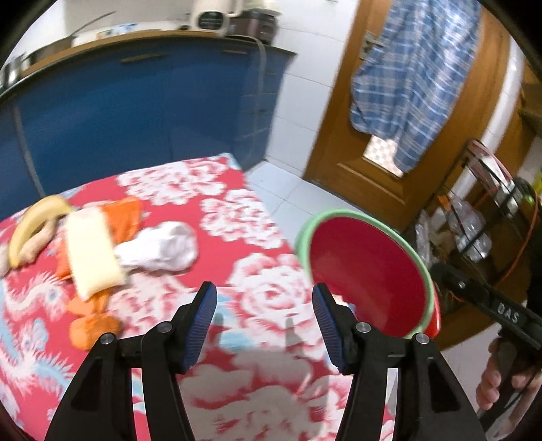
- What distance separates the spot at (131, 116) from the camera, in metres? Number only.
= 0.430
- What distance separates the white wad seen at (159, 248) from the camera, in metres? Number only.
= 0.163
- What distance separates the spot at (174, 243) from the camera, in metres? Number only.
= 0.171
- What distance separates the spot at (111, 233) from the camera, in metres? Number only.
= 0.187
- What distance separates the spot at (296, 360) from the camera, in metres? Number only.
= 0.165
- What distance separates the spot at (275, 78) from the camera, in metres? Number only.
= 0.920
